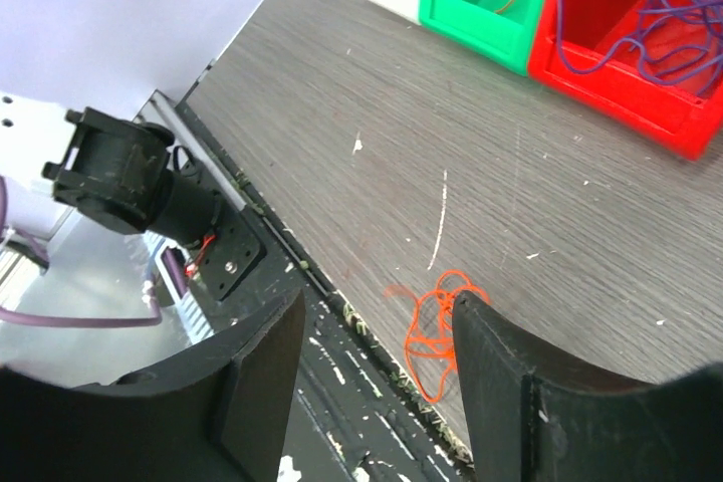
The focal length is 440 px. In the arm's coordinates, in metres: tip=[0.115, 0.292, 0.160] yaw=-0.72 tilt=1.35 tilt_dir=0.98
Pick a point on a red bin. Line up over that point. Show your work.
Red bin: pixel (678, 117)
Spot straight below the gripper: (502, 364)
Gap right in the picture ≈ 0.119 m
Gap up in the picture ≈ 0.107 m
Picture right, in the arm's axes = (cos(yaw), sin(yaw)) = (cos(-0.72), sin(-0.72)) = (0.752, -0.659)
Picture up, in the arm's axes = (-sin(yaw), cos(yaw)) = (0.659, 0.752)
Move = gap right × picture right + gap up × picture up = 0.119 × (0.752, -0.659) + 0.107 × (0.659, 0.752) = (0.160, 0.002) m
Goal = tip + move = (0.115, 0.292) + (0.160, 0.002) = (0.275, 0.294) m
Distance to move = √(0.160² + 0.002²) = 0.160 m
Lined up already (within 0.02 m)? 0.160 ≥ 0.02, so no
